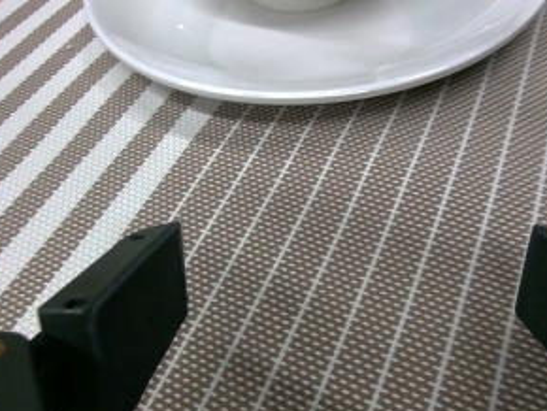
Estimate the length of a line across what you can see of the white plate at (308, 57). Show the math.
Physical size: about 13.2 cm
Edge pixels: (114, 52), (489, 52)
Size in pixels = 489 - 114 = 375 px
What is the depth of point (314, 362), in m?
0.105
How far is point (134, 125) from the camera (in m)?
0.155
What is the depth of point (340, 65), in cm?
15.7
